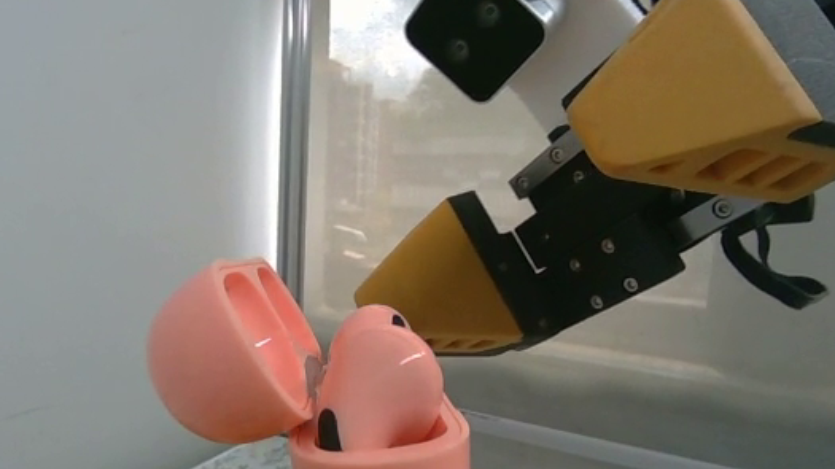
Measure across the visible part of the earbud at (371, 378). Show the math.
Real size: about 1.5 cm
Edges: (323, 378), (442, 378)
Size in pixels = 442 - 323 = 119 px
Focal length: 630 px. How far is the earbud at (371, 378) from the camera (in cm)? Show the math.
Distance = focal length * real size / size in pixels = 630 * 1.5 / 119 = 7.9 cm
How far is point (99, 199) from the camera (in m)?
0.69
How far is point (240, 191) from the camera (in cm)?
87.6
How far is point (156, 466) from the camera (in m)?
0.80
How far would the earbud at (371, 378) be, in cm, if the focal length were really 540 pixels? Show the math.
Distance = focal length * real size / size in pixels = 540 * 1.5 / 119 = 6.8 cm
